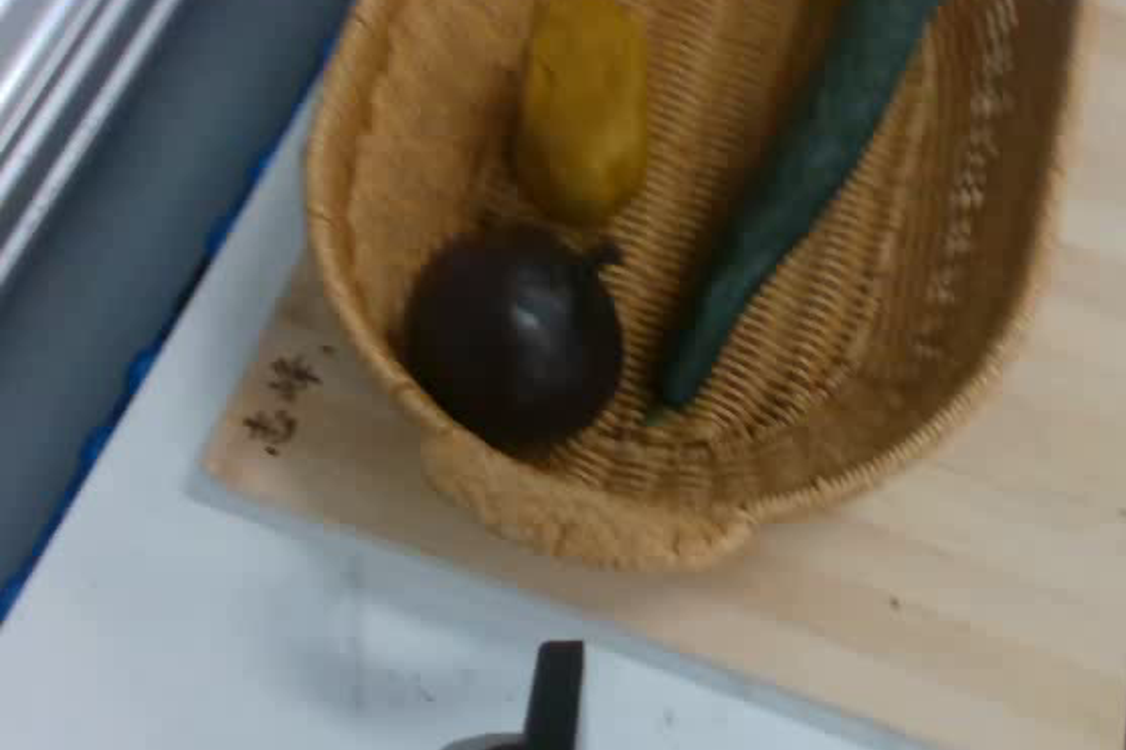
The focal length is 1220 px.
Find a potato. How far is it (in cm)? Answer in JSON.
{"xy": [583, 102], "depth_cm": 45.6}
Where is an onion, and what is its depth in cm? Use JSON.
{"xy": [514, 338], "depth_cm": 41.5}
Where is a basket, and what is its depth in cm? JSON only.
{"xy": [506, 510], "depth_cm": 37.6}
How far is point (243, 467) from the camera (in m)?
0.477
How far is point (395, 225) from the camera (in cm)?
47.8
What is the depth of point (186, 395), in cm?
49.3
